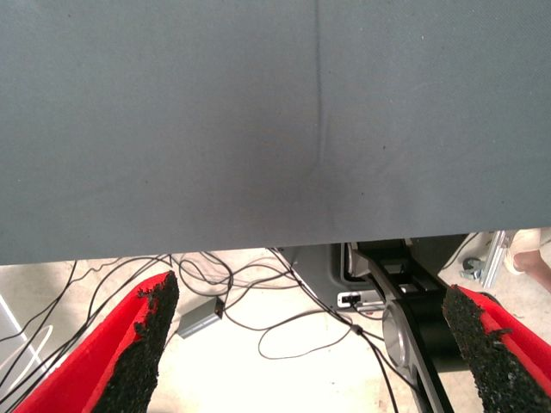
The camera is 22.5 centimetres above the tabletop.
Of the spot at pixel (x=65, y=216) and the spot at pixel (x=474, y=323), the spot at pixel (x=65, y=216) is lower.
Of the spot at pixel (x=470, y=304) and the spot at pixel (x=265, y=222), the spot at pixel (x=470, y=304) is higher.
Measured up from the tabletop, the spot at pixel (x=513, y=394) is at 18.4 centimetres.
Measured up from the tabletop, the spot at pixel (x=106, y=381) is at 18.5 centimetres.
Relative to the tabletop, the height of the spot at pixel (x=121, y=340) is 17.5 centimetres.
